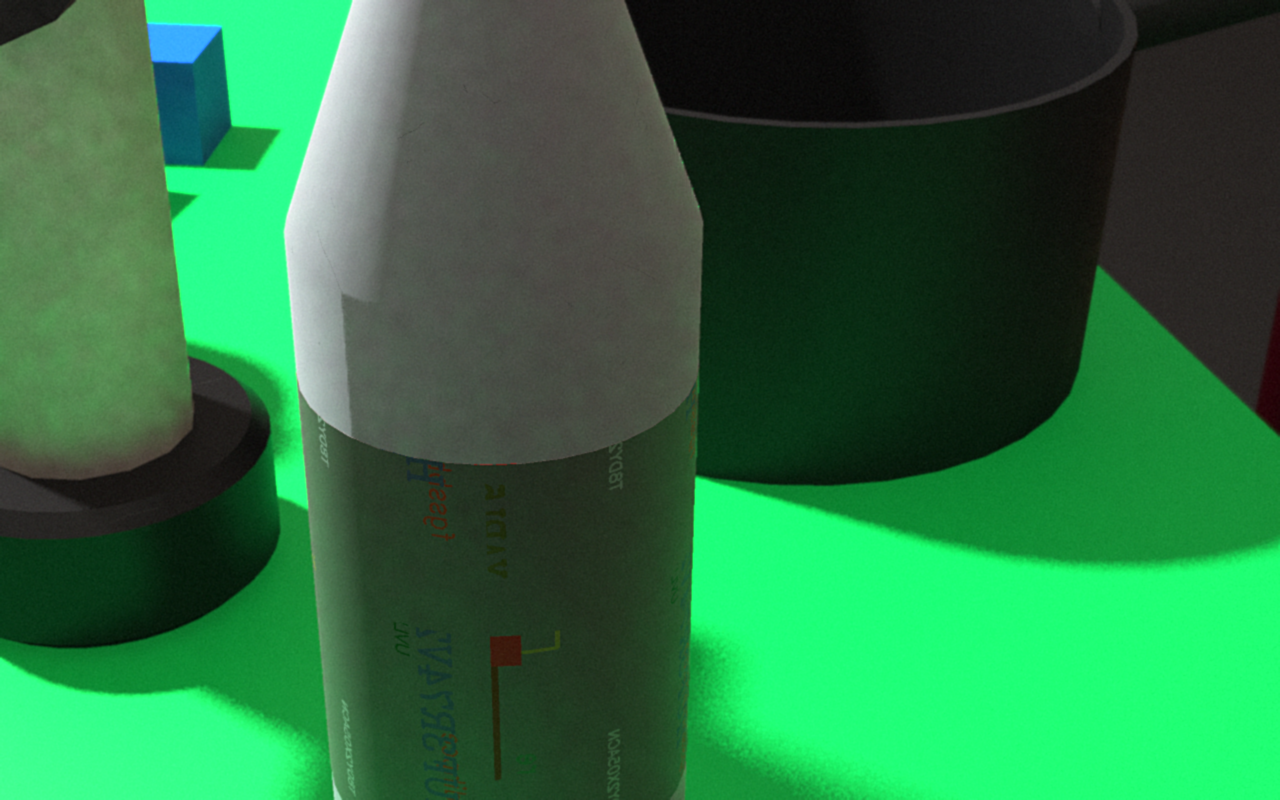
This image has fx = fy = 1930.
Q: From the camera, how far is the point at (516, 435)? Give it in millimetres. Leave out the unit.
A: 262
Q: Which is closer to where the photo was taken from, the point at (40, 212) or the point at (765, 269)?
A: point at (40, 212)
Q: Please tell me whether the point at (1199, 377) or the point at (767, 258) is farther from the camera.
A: point at (1199, 377)
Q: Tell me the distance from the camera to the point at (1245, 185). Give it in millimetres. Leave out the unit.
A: 2422
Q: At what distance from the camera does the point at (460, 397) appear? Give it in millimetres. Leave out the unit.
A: 259
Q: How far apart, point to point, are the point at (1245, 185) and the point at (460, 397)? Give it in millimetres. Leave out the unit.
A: 2318
